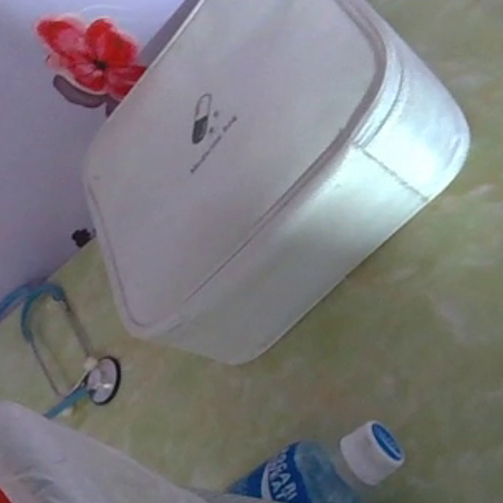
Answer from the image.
In this image, the depth of the blue-labelled bottle is roughly 36 centimetres.
Between the blue-labelled bottle @ [318, 472] and the teal tube @ [28, 300], the distance is 49 centimetres.
In terms of distance to the camera, between the white rounded box and the teal tube the larger belongs to the teal tube.
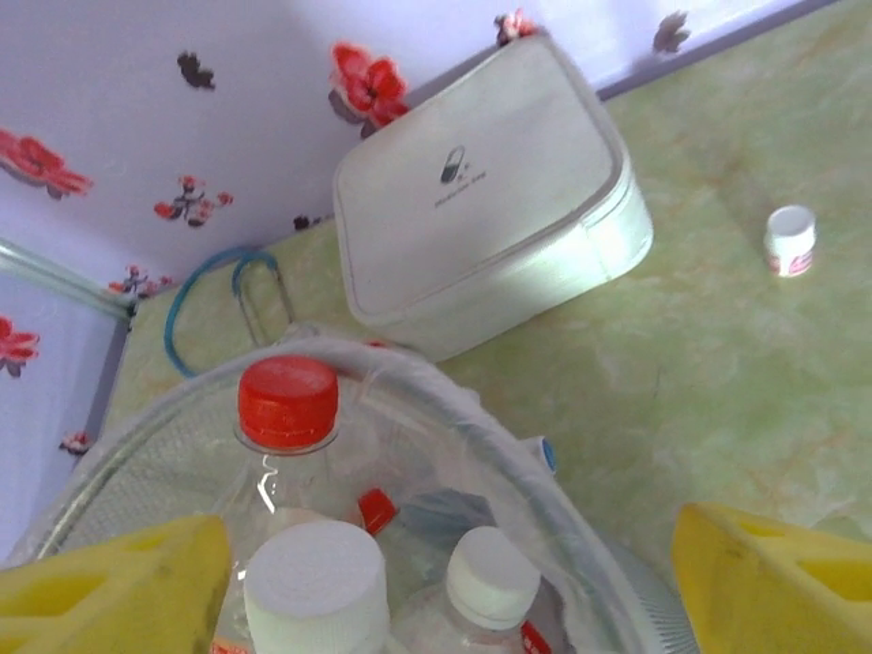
In this image, the depth of the red cap is roughly 16 centimetres.
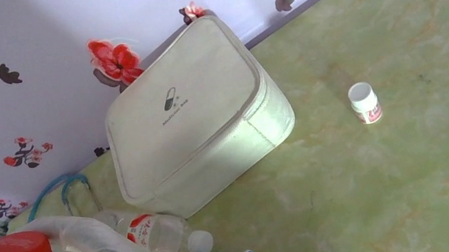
In this image, the depth of the white cap is roughly 43 centimetres.
